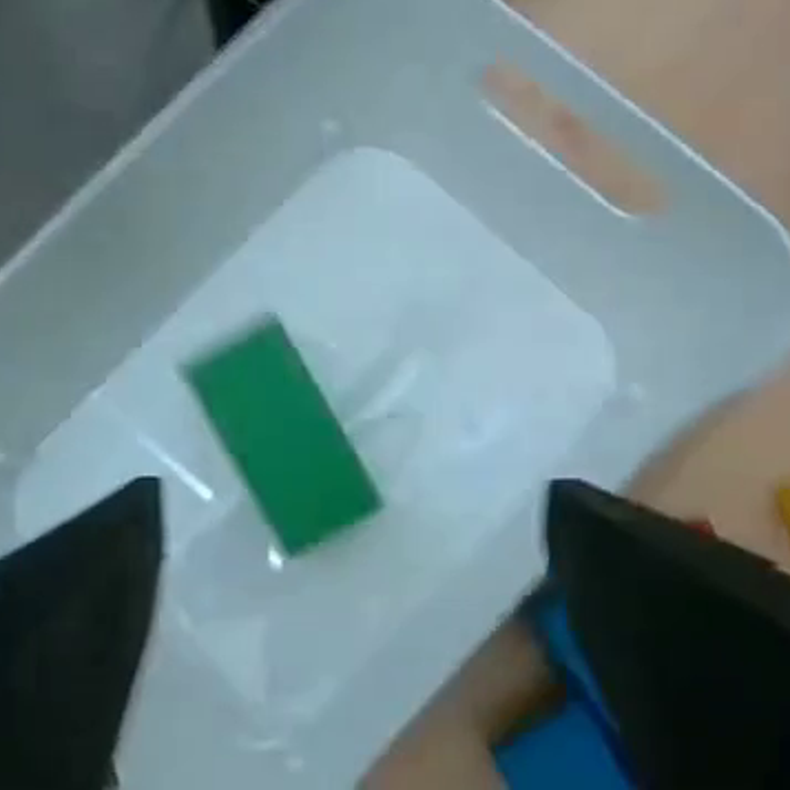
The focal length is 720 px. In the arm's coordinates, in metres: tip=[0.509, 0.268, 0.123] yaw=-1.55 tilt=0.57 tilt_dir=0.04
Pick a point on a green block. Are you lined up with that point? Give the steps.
Green block: at (310, 483)
Where the gripper would land: (332, 541)
Gap right in the image ≈ -0.006 m
Gap up in the image ≈ 0.017 m
Image right, in the arm's axes = (cos(yaw), sin(yaw)) = (cos(-1.55), sin(-1.55)) = (0.021, -1.000)
Image up, in the arm's axes = (-sin(yaw), cos(yaw)) = (1.000, 0.021)
Move = gap right * image right + gap up * image up = -0.006 * (0.021, -1.000) + 0.017 * (1.000, 0.021) = (0.017, 0.006) m
Target = tip + move = (0.509, 0.268) + (0.017, 0.006) = (0.526, 0.274) m
Length of the move = sqrt(0.017^2 + 0.006^2) = 0.018 m
Lined up (within 0.02 m)? 0.018 < 0.02, so yes
